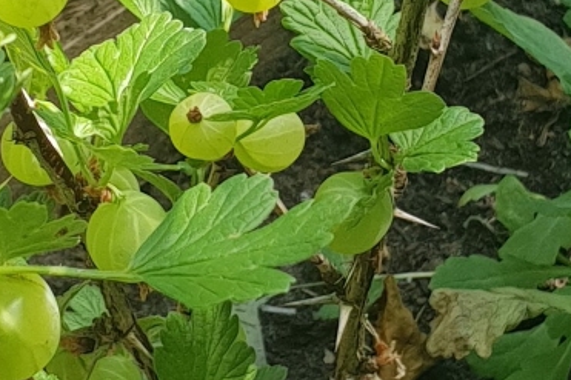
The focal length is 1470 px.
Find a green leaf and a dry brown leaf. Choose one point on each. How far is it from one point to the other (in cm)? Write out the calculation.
Green leaf: at (231, 243), depth ≈ 25.0 cm
Dry brown leaf: at (397, 350), depth ≈ 43.0 cm
Offset across the image ≈ 7.2 cm
Depth offset = 43.0 - 25.0 = 18.0 cm
Distance = √(offset across the image² + depth offset²) = √(7.2² + 18.0²) = 19.4 cm
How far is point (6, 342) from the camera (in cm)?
25.5
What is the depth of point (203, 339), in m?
0.322
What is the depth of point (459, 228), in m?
0.494
